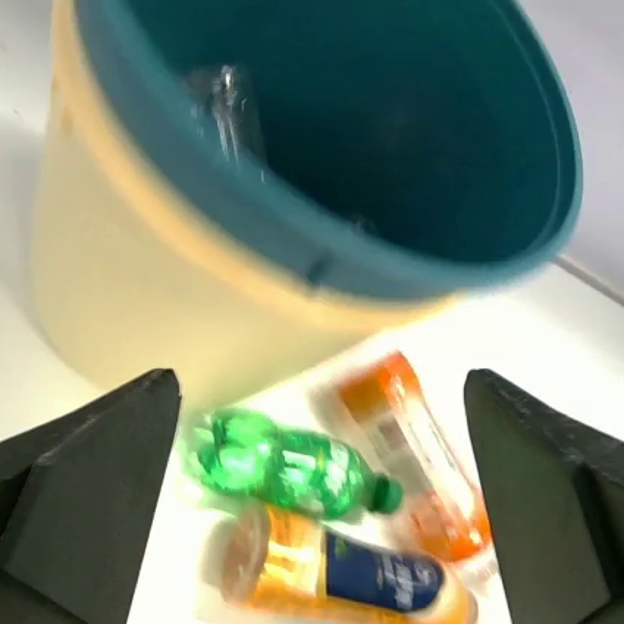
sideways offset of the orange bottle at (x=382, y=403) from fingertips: 0.039 meters to the right
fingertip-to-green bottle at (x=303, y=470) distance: 0.260 meters
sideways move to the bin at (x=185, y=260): 0.053 meters to the left
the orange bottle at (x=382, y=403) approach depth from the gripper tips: 0.154 meters
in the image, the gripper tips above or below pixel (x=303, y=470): above
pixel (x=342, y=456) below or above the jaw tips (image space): below
